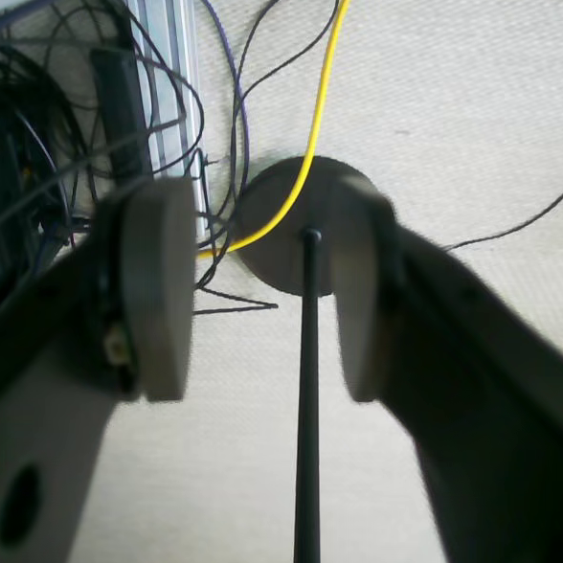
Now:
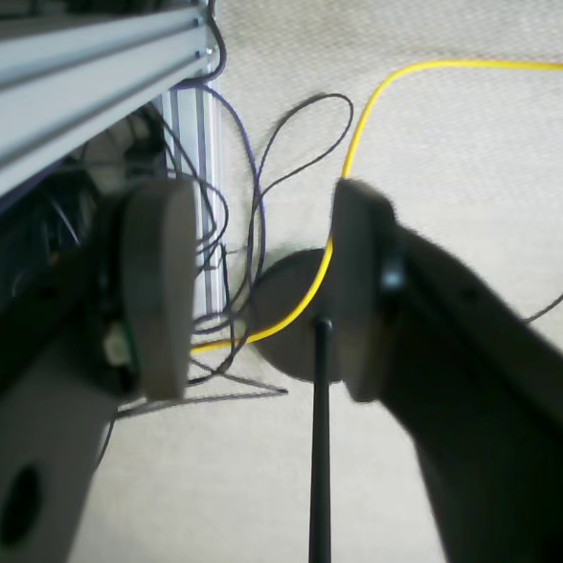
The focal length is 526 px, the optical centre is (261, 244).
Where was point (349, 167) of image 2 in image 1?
[330, 60]
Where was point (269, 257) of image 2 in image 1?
[253, 166]
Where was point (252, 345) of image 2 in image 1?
[236, 255]
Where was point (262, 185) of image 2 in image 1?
[243, 87]
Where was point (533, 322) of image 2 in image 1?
[528, 229]
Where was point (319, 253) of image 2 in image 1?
[302, 158]
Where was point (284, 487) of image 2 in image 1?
[278, 400]
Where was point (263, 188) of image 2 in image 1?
[244, 90]
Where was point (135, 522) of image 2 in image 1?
[134, 438]
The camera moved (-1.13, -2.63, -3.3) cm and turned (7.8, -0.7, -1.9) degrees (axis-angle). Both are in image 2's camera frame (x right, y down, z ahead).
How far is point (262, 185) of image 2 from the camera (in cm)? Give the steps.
Match in image 1: (243, 87)
Lens distortion: small
With the camera's turn undone = (243, 87) rotated by (-7.8, 0.7, 1.9) degrees = (254, 162)
Disparity in y = 162 - 185 = -23 px
Pixels from centre = 162 - 244 = -82 px
Depth = (focal length * move down - pixels from centre * move ahead) / disparity = (526 * (-2.63) - (-82) * (-3.3)) / (-23) = (-1383.38 - 270.6) / (-23) = -1653.98 / (-23) = 71.9 cm
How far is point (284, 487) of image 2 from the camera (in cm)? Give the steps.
Match in image 1: (278, 400)
Lens distortion: small
With the camera's turn undone = (278, 400) rotated by (-7.8, 0.7, 1.9) degrees = (279, 482)
Disparity in x = 279 - 284 = -5 px, too small to triangulate
Depth by eye ~ 97.5 cm
